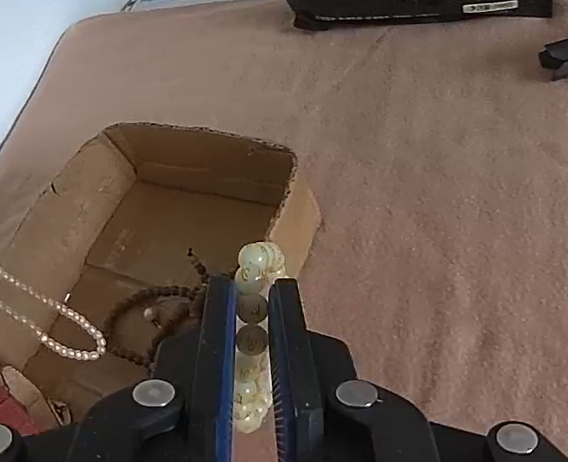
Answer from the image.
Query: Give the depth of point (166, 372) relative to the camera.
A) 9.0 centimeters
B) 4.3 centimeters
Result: A
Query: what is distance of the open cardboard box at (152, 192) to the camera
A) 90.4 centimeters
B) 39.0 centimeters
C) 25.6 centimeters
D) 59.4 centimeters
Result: B
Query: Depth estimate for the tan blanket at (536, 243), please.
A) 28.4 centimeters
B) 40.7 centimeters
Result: A
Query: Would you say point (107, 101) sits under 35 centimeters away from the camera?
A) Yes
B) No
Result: B
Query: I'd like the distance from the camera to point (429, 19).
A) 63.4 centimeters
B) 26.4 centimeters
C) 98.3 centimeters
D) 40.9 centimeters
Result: D
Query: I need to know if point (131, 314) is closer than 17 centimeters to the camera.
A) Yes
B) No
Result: B
